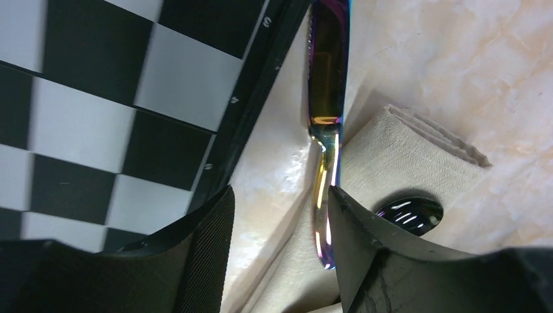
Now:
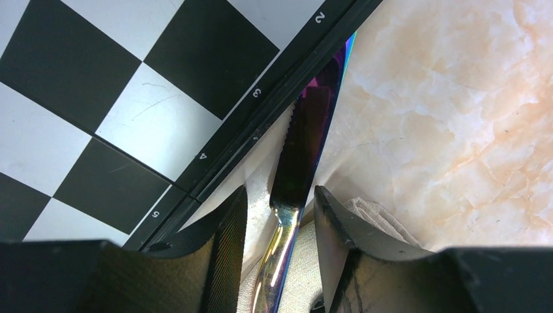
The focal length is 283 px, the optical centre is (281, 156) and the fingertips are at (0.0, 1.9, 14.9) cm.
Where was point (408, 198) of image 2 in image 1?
[439, 95]
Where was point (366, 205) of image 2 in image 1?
[399, 111]
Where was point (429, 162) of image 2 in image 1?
[453, 51]
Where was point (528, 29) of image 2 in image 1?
out of view
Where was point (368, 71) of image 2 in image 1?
out of view
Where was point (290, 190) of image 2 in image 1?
[323, 114]
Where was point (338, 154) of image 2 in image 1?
[359, 68]
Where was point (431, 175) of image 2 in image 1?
[458, 64]
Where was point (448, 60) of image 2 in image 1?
out of view
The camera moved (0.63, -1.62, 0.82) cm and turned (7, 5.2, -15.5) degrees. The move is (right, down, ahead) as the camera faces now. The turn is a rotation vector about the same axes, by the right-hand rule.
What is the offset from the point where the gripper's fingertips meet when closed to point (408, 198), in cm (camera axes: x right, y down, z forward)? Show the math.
In image 1: (439, 95)
Lens distortion: small
Corrected for the turn = (439, 95) rotated by (-7, -5.2, 15.5) degrees = (411, 170)
Parallax in y = 170 - 198 = -28 px
Pixels from centre = 170 - 156 = 14 px
Depth = (focal length · move down - pixels from centre · move ahead) / parallax = (283 · (-1.62) - 14 · 0.82) / (-28) = (-458.46 - 11.48) / (-28) = -469.94 / (-28) = 16.8 cm
Right of the camera = (x - centre x) · depth / focal length = (408 - 281) · 16.8 / 283 = 7.5 cm
Down from the camera = (y - centre y) · depth / focal length = (198 - 156) · 16.8 / 283 = 2.5 cm
Offset = (right, down, depth) - fingertips = (7.5, 2.5, 16.8) - (0.0, 1.9, 14.9) = (7.5, 0.6, 1.9) cm
Between the fingers? no
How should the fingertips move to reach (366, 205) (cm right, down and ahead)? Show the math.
In image 1: (399, 111)
Lens distortion: small
Corrected for the turn = (399, 111) rotated by (-7, -5.2, 15.5) degrees = (372, 175)
Parallax in y = 175 - 205 = -30 px
Pixels from centre = 175 - 156 = 19 px
Depth = (focal length · move down - pixels from centre · move ahead) / parallax = (283 · (-1.62) - 19 · 0.82) / (-30) = (-458.46 - 15.58) / (-30) = -474.04 / (-30) = 15.8 cm
Right of the camera = (x - centre x) · depth / focal length = (366 - 281) · 15.8 / 283 = 4.7 cm
Down from the camera = (y - centre y) · depth / focal length = (205 - 156) · 15.8 / 283 = 2.7 cm
Offset = (right, down, depth) - fingertips = (4.7, 2.7, 15.8) - (0.0, 1.9, 14.9) = (4.7, 0.8, 0.9) cm
Between the fingers? maybe
